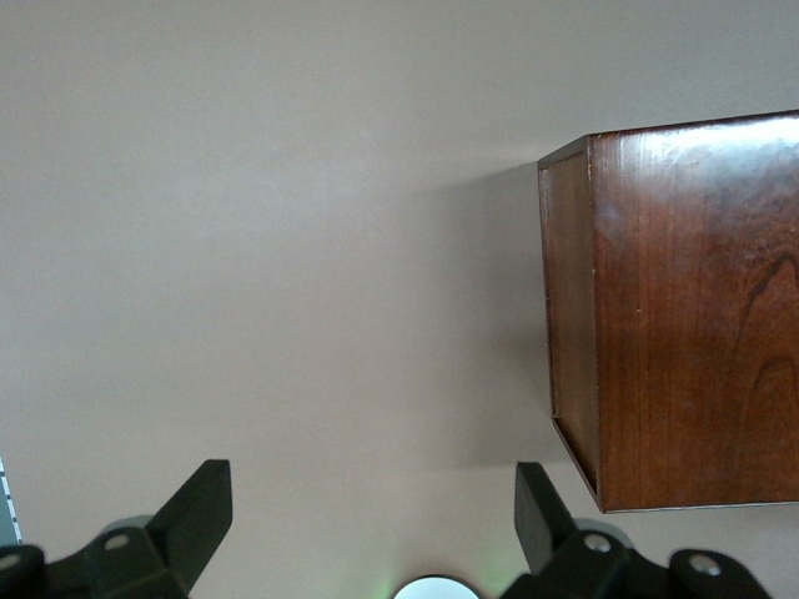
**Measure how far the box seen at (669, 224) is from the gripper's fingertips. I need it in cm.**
I'd put it at 36 cm.

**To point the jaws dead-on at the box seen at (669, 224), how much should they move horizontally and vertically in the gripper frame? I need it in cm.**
Go 23 cm right and 11 cm up.

